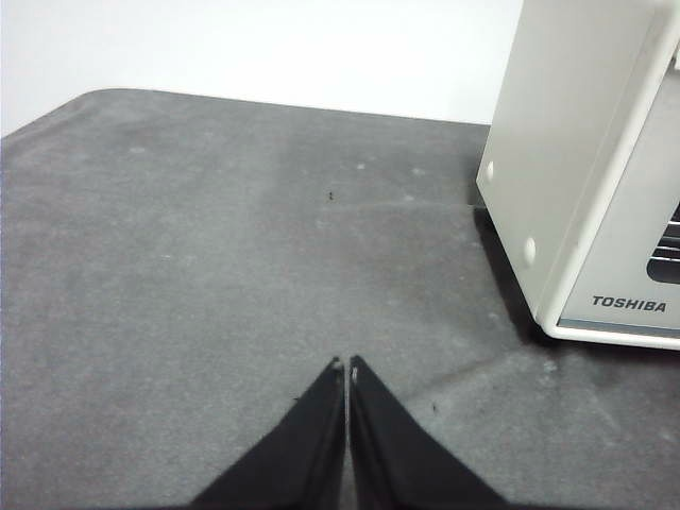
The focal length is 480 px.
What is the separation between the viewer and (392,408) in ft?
0.301

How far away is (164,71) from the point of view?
2.162 ft

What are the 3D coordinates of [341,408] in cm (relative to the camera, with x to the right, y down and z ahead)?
(-0.1, 3.1, 9.8)

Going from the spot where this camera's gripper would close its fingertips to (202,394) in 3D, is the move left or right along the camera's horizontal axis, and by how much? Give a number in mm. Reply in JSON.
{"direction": "left", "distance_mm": 77}

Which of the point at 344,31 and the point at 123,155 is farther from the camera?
the point at 344,31

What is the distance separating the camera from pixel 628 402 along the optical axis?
10.86 inches

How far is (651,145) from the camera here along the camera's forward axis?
0.214 metres

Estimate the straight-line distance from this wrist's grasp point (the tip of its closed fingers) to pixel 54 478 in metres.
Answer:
0.168

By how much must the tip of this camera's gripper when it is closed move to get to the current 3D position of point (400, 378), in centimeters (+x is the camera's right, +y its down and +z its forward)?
(2.9, 4.1, 15.2)

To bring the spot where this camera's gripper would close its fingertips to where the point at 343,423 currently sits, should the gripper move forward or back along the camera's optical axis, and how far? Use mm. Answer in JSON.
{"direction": "back", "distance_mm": 20}

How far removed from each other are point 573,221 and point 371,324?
0.134 metres

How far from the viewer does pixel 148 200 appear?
1.376 feet

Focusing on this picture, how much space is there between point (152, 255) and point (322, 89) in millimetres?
409

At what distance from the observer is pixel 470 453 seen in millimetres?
238

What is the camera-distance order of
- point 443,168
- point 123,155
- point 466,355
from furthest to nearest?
point 443,168 > point 123,155 > point 466,355

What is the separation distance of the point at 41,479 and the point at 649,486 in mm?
279

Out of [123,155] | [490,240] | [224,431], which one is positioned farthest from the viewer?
[123,155]

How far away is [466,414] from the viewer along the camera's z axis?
0.258 meters

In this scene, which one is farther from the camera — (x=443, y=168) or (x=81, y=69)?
(x=81, y=69)

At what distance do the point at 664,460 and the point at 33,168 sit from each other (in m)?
0.531

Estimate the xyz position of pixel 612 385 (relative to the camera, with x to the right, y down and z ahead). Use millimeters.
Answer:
(156, 77, 286)

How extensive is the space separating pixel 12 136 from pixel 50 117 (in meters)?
0.067

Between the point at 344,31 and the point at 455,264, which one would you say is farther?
the point at 344,31

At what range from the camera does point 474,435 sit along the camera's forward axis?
248 millimetres

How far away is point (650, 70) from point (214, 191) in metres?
0.349

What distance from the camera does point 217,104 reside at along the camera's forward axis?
0.657 meters

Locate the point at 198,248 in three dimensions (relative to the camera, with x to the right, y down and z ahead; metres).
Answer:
(-0.113, -0.006, 0.365)
